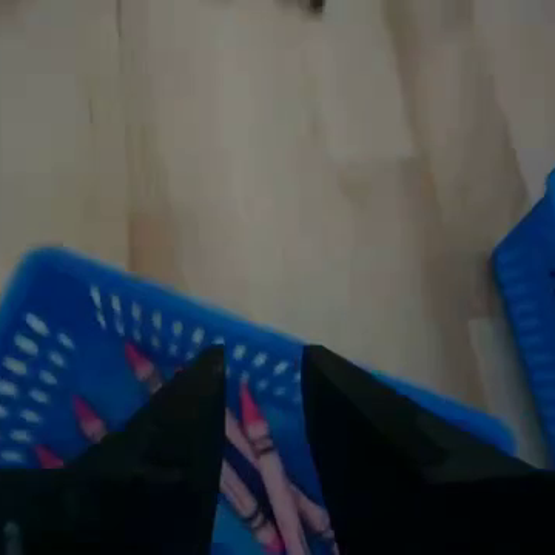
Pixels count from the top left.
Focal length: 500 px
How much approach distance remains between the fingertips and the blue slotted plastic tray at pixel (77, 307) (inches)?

2

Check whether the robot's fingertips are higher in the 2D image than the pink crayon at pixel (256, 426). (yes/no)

yes

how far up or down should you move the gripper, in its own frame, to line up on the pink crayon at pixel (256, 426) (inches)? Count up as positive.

-2

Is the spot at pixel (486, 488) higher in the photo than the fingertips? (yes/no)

no

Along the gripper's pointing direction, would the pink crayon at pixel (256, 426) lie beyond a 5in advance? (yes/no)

no

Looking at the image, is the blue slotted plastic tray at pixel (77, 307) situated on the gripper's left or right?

left

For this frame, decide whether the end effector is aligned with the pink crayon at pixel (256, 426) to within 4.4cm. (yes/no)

no

